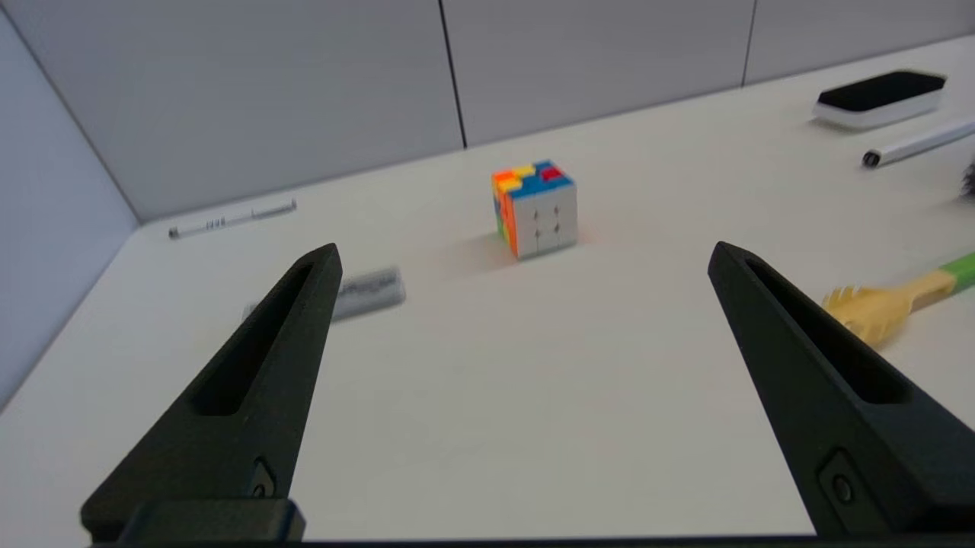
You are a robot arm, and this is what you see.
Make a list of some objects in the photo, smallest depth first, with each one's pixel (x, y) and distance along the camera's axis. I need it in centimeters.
colorful puzzle cube: [535, 205], 38.9 cm
white marker: [946, 133], 46.7 cm
black and white eraser: [878, 100], 51.2 cm
gray rectangular block: [522, 66], 60.5 cm

